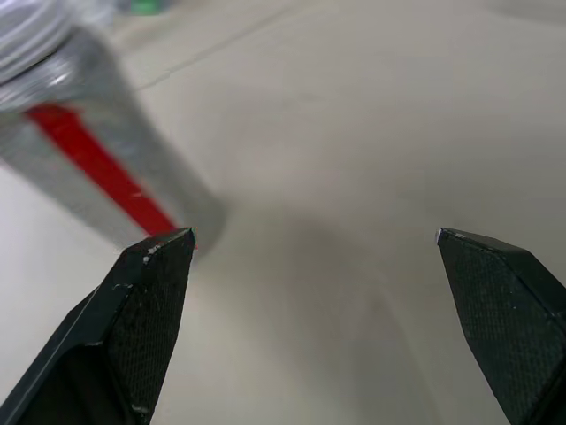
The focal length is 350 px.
Prompt: how far between the jar at <89, 150> and the spot at <116, 282>
I need it in inches.
Response: 2.2 inches

Prompt: Does the camera see the spot at <521, 277> from a shorter distance than the spot at <367, 366>? Return a boolean.
Response: true

Prompt: quick check: the jar at <89, 150> or the spot at <179, 214> closer to cam?
Response: the jar at <89, 150>

Prompt: Of the two, the spot at <62, 145> and the spot at <116, 282>, which one is farther back?
Response: the spot at <62, 145>

